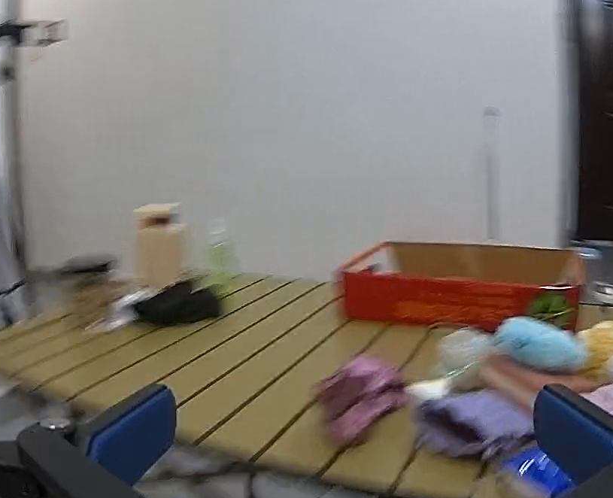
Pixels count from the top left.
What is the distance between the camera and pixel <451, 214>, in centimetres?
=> 192.6cm
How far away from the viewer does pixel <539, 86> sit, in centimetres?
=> 170.9cm
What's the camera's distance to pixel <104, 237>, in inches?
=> 109.9in
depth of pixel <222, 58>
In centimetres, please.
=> 226.2cm
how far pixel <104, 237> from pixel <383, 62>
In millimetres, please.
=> 1691mm
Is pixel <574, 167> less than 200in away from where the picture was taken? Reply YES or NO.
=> YES
